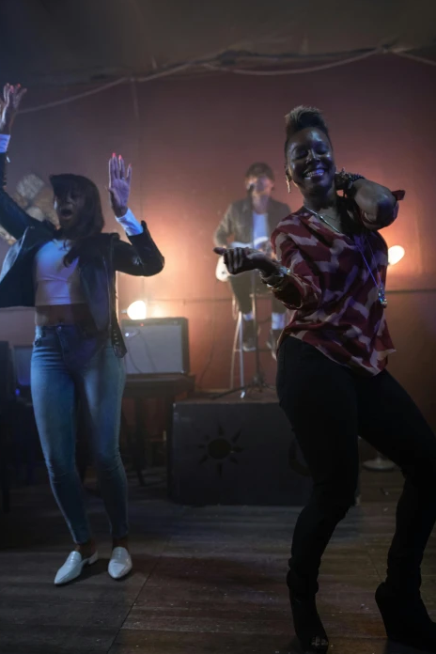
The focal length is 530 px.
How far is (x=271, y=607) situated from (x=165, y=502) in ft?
4.96

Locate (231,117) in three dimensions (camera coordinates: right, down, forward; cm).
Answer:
(12, -191, 488)

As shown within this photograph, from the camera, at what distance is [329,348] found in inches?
54.9

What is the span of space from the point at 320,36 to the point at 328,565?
166 inches

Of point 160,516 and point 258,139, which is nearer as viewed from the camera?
point 160,516

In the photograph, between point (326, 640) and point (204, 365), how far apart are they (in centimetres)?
341

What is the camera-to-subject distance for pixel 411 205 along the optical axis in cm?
466

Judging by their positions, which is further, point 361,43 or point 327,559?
point 361,43

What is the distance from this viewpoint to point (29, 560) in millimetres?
2295

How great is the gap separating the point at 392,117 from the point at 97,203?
3464 mm

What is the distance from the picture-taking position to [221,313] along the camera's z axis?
15.8ft

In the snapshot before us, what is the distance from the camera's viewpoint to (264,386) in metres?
3.80

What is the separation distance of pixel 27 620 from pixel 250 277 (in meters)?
2.71

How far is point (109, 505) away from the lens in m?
2.11

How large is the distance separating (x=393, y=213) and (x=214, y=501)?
222 centimetres

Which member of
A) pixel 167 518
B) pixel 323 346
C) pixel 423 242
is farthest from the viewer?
pixel 423 242

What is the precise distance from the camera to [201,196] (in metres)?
4.89

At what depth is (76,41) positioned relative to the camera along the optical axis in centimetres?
449

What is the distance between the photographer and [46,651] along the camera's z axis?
154 cm

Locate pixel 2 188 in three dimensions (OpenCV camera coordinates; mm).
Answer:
(-901, -579, 2212)

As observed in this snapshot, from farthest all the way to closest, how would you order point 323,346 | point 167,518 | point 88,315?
point 167,518
point 88,315
point 323,346

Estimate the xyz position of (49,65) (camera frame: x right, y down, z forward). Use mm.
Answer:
(-1537, -2383, 4851)

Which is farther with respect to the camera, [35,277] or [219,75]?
[219,75]
